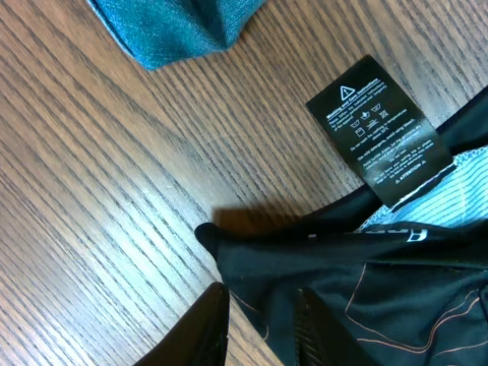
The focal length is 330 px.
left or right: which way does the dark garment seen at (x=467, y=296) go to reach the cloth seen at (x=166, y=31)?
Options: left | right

left

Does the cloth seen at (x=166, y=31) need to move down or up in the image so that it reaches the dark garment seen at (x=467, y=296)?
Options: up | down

down

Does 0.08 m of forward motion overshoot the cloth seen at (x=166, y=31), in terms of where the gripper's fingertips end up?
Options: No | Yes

Yes

